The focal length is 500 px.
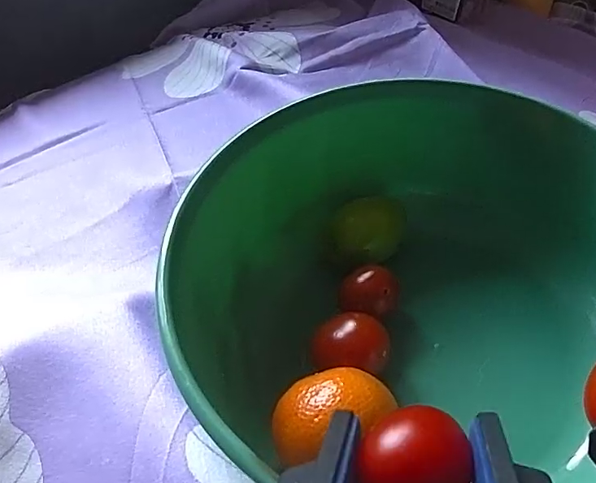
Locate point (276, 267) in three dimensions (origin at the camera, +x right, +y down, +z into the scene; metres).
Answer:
(-0.010, 0.012, 0.232)

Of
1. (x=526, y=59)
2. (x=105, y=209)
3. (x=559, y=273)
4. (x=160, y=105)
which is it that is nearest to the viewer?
(x=559, y=273)

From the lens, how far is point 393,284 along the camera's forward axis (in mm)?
212

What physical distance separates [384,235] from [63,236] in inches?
7.52

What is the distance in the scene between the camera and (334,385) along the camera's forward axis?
0.159 m

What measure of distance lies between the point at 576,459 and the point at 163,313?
0.163m

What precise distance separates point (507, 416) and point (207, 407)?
129mm

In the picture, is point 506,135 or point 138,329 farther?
point 506,135

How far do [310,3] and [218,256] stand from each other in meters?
0.407

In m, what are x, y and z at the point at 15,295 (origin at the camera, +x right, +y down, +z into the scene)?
(-0.160, 0.024, 0.245)

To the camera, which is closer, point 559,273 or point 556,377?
point 556,377

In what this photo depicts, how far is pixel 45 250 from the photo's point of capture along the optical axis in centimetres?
27.5

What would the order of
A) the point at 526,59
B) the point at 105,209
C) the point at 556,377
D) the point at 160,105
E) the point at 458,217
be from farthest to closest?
the point at 526,59, the point at 160,105, the point at 105,209, the point at 458,217, the point at 556,377

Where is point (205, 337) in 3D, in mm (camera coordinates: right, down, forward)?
(-32, 31, 166)

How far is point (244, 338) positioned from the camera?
205mm

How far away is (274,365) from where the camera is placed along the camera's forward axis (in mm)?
205

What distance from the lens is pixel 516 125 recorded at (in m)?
0.219

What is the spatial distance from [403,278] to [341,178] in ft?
0.189

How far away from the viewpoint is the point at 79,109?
0.386 metres

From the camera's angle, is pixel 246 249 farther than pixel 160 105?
No

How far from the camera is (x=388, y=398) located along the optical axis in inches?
6.26

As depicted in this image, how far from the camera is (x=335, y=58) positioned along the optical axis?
15.28 inches

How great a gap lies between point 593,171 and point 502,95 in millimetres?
57
